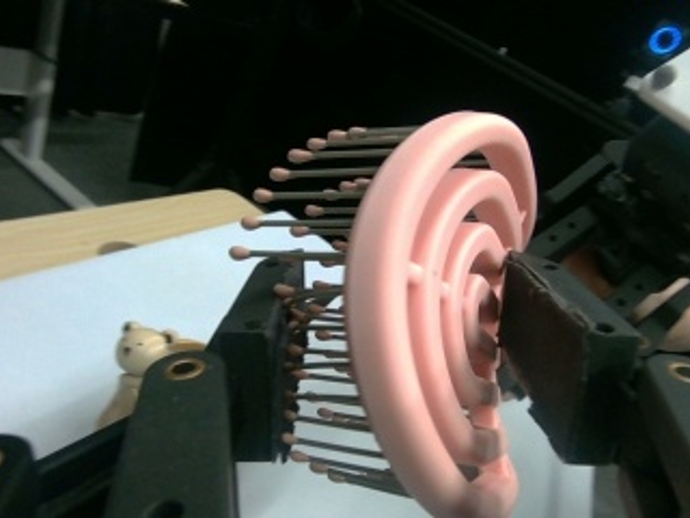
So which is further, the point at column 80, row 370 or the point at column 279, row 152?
Comparing how far the point at column 80, row 370 and the point at column 279, row 152 are from the camera, the farther is the point at column 279, row 152.
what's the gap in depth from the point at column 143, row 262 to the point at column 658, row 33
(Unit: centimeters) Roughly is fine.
In this image, the point at column 658, row 33 is behind the point at column 143, row 262 by roughly 57 cm.
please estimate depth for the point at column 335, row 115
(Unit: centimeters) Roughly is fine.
The distance between the lens and the point at column 335, row 115 is 147 cm.
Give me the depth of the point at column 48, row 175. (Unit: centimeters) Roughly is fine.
In camera coordinates, the point at column 48, row 175 has a depth of 162 cm.
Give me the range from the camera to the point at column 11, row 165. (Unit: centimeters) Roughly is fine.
The distance from the camera to the point at column 11, row 165 is 164 cm.
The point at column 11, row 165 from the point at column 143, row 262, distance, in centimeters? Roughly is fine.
distance from the point at column 11, row 165 to the point at column 143, row 262 is roughly 155 cm
